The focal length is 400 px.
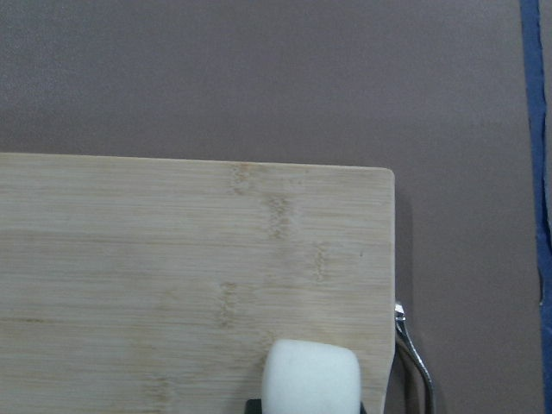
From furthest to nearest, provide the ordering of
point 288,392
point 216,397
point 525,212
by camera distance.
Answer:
point 525,212 → point 216,397 → point 288,392

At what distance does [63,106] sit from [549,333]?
0.847 feet

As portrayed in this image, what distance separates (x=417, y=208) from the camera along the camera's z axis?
7.61 inches

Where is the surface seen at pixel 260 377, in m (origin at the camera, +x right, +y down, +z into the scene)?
(-0.006, 0.070, 0.167)

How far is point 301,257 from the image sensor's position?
0.174 m

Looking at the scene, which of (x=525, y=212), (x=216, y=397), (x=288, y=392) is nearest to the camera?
(x=288, y=392)

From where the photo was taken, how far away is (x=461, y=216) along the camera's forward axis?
0.193 metres

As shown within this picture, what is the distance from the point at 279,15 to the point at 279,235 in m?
0.117

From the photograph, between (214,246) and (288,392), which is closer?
(288,392)

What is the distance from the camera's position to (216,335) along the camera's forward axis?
0.169 m

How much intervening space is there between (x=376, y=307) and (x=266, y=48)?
0.450 ft

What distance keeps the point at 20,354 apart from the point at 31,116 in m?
0.112

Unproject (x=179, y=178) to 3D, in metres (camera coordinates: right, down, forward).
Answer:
(-0.043, -0.014, 0.179)

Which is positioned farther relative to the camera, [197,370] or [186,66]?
[186,66]

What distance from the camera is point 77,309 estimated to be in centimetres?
17.1

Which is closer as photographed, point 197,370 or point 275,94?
point 197,370

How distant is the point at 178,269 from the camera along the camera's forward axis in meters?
0.173

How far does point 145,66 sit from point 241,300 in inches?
5.00

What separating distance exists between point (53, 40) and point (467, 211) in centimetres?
22.5

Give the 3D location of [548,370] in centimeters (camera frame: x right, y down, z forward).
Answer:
(12.5, 7.4, 18.3)

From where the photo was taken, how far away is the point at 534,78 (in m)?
0.203

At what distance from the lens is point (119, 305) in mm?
171

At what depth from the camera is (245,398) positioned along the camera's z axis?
165mm
